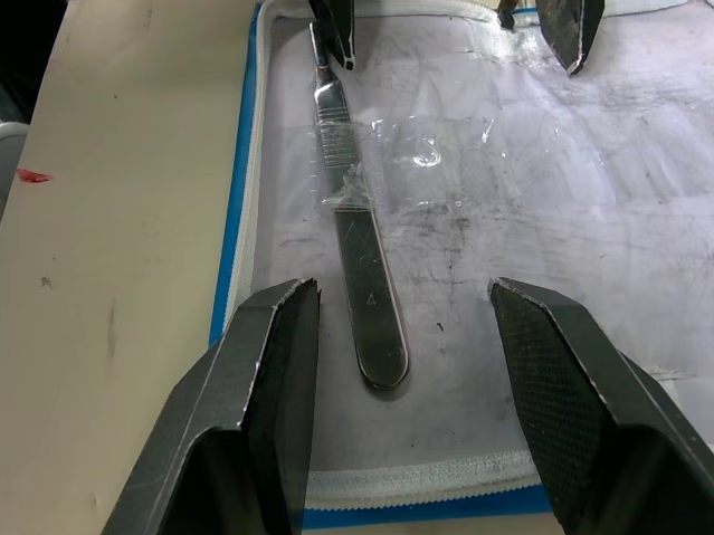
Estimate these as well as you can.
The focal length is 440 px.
Which has the larger distance to the camera, the point at (561, 447) or the flat steel instrument at pixel (359, 239)? Reply in plain English.
The flat steel instrument at pixel (359, 239).
Range to the point at (377, 50) (centimetres)? Reply in plain English.
Around 14.0 cm.
Can you see whether the point at (207, 270) or the point at (627, 99) is farther from the camera? Reply in plain English.
That's the point at (627, 99).
